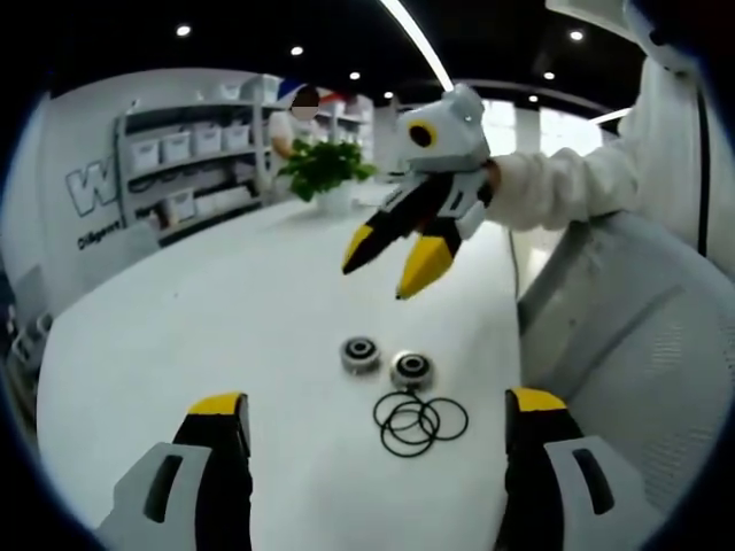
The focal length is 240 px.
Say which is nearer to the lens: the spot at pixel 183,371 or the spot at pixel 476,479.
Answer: the spot at pixel 476,479
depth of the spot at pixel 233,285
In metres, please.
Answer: about 0.414 meters
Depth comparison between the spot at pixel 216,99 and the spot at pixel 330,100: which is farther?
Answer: the spot at pixel 330,100
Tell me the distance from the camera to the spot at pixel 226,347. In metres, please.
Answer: about 0.263 meters
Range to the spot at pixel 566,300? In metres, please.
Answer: about 0.238 meters
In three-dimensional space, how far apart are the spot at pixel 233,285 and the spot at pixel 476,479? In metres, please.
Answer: about 0.470 meters
